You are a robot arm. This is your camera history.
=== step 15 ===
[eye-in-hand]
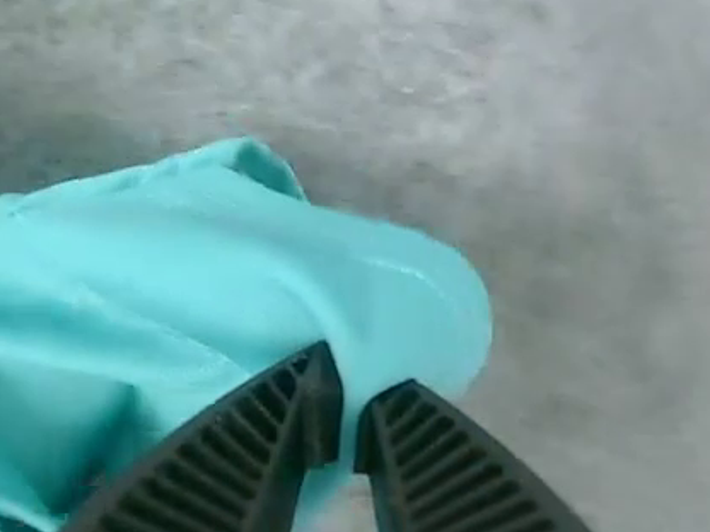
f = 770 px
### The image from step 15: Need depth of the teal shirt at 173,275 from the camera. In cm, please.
14.8 cm.

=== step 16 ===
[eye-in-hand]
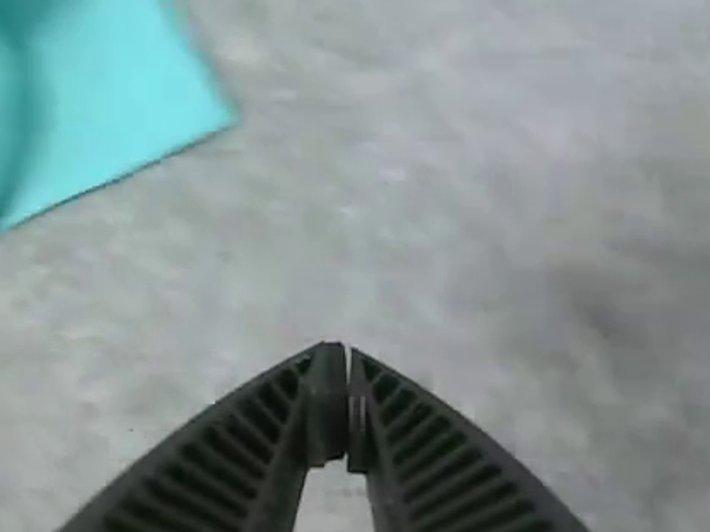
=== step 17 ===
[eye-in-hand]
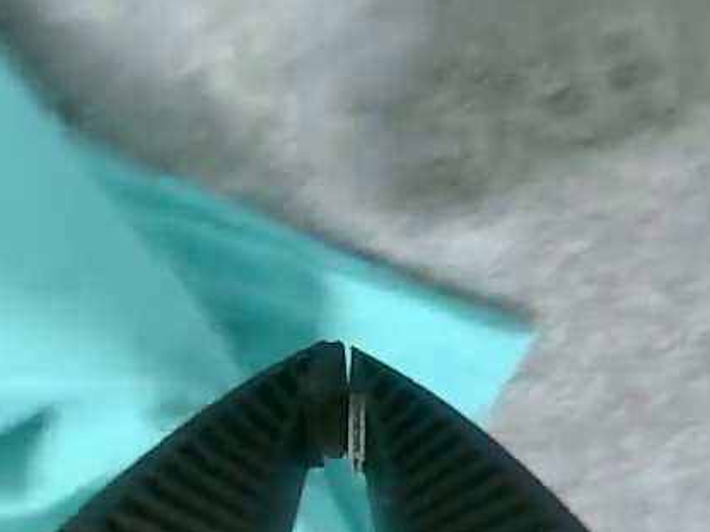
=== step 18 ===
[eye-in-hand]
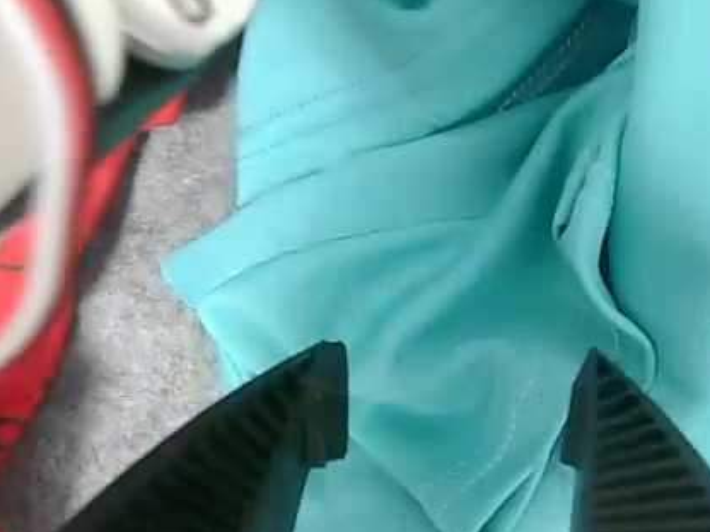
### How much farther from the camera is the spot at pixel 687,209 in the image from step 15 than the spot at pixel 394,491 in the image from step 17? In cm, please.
15.2 cm.

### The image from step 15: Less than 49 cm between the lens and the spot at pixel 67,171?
Yep.

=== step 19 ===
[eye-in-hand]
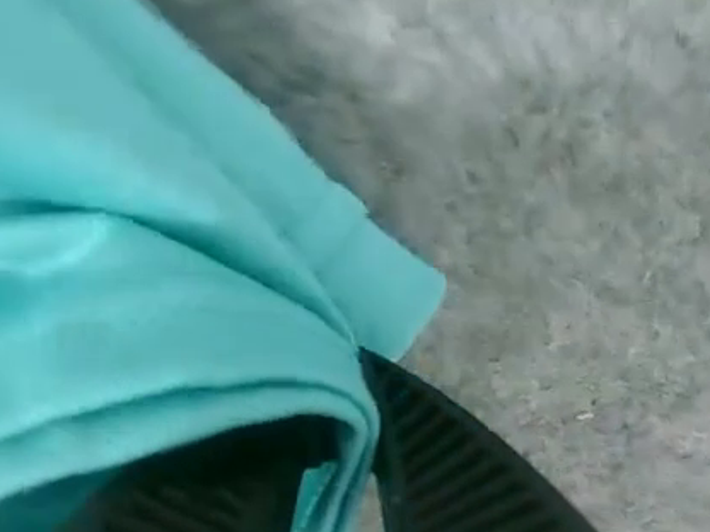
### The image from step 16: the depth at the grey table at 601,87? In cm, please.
25.9 cm.

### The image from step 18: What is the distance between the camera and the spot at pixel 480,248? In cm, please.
17.4 cm.

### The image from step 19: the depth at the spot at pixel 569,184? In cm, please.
14.2 cm.

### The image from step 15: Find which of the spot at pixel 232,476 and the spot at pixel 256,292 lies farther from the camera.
The spot at pixel 256,292.

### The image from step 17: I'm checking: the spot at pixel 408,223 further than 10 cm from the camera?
Yep.

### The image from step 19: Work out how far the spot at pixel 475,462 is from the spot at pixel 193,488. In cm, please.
3.6 cm.

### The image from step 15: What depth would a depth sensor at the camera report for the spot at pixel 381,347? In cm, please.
13.8 cm.

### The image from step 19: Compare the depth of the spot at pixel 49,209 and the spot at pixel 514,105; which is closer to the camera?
The spot at pixel 49,209.

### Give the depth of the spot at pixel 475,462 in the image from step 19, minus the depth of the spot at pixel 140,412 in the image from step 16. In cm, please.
-13.9 cm.

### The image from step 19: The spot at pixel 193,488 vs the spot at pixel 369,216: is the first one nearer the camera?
Yep.

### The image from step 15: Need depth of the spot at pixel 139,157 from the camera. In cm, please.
21.8 cm.

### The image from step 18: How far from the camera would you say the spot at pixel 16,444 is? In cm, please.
23.3 cm.

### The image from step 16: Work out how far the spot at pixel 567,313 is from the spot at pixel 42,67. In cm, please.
18.3 cm.

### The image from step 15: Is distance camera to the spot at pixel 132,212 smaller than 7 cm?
Nope.

